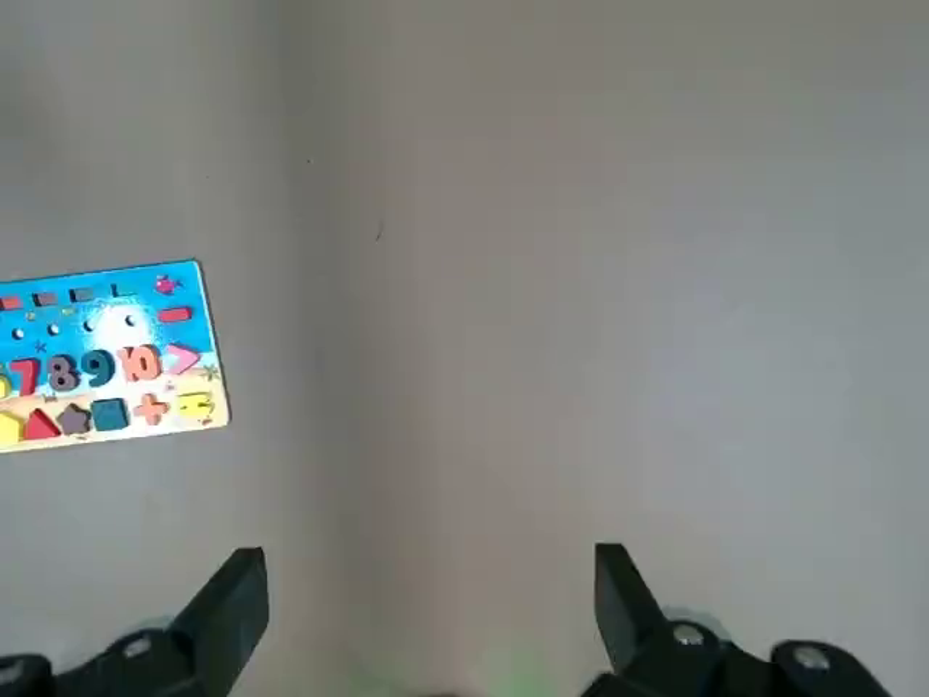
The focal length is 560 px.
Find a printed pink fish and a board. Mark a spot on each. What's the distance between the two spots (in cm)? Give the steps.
Printed pink fish: at (166, 283), depth ≈ 57.8 cm
Board: at (108, 352), depth ≈ 59.1 cm
Difference across the image ≈ 9.9 cm
Depth difference = 59.1 − 57.8 = 1.3 cm
Straight-line distance = √(difference across the image² + depth difference²) = √(9.9² + 1.3²) = 10.0 cm
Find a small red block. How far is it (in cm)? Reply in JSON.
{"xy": [39, 427], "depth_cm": 60.5}
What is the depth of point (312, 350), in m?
0.59
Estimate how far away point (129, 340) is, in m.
0.59
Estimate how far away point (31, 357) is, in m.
0.59
